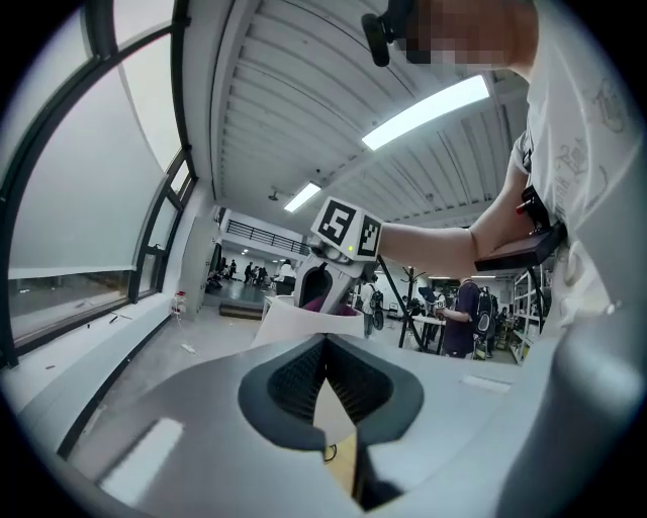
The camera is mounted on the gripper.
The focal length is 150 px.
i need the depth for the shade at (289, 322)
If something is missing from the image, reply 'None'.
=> I'd say 0.17 metres.
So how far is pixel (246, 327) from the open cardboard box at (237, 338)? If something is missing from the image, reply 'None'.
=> None
